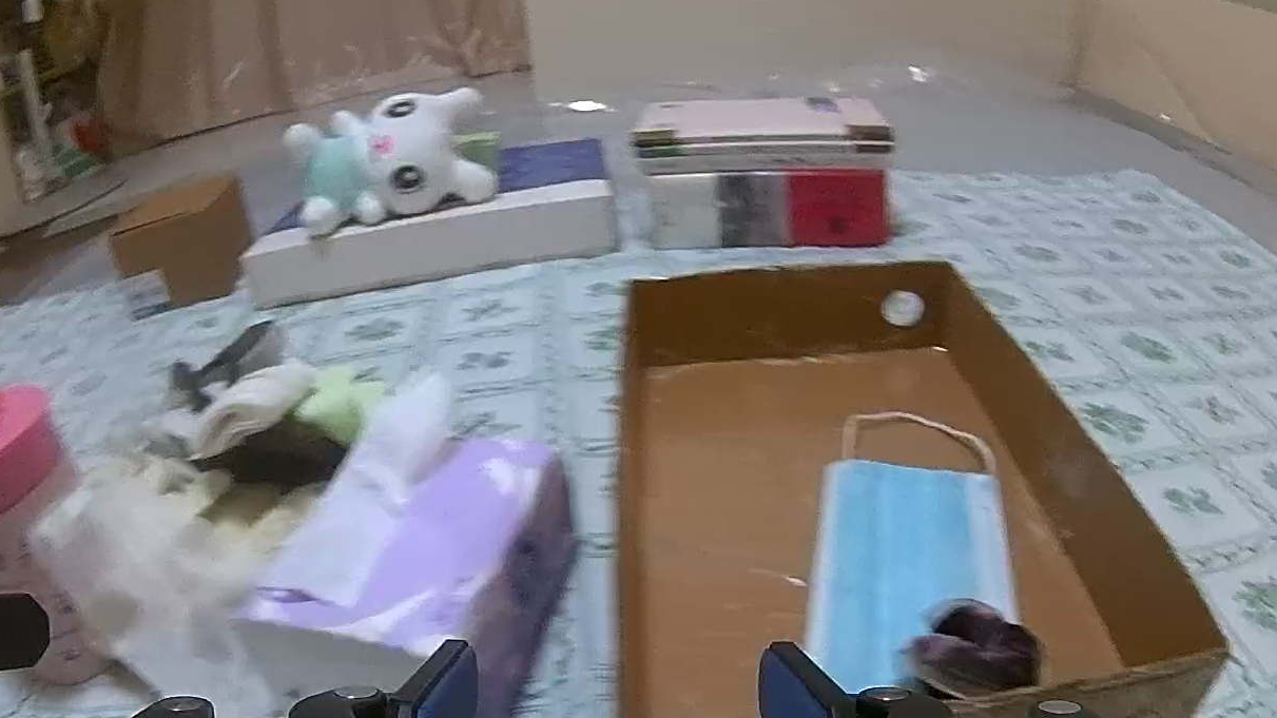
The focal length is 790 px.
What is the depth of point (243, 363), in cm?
49.2
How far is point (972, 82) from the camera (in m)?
1.411
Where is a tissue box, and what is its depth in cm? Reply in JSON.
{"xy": [476, 556], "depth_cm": 29.2}
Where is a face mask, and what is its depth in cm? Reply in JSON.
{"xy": [910, 541], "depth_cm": 35.9}
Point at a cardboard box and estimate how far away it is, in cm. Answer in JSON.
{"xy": [746, 370], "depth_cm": 50.4}
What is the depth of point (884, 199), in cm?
65.5
